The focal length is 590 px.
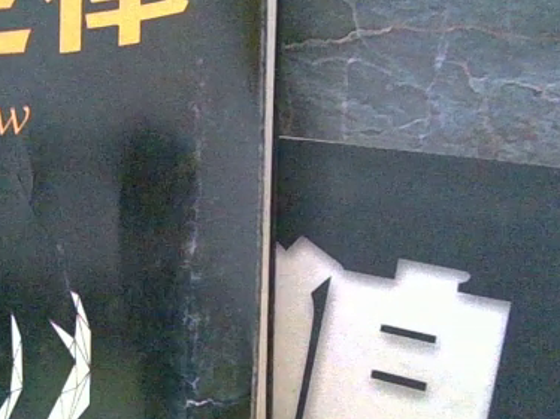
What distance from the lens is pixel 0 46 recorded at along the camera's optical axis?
0.103 m

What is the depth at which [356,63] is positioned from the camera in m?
0.120

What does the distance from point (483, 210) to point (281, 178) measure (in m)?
0.033

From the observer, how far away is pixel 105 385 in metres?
0.093

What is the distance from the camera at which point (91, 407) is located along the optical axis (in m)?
0.093

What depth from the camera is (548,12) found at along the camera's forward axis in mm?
113

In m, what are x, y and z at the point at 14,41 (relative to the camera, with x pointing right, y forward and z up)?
(-0.048, 0.103, 0.030)

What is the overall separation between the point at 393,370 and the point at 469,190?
0.101ft

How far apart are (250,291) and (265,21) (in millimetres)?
42

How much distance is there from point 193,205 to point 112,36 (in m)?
0.034

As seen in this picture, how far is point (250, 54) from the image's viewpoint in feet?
0.305

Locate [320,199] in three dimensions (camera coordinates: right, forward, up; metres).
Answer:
(0.007, 0.100, 0.002)

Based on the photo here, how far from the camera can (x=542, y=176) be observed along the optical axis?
9.1 centimetres

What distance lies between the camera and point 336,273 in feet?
0.321

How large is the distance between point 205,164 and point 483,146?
0.053 meters

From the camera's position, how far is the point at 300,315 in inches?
3.88

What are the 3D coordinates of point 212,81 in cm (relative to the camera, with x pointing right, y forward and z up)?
(-1.1, 9.4, 2.0)
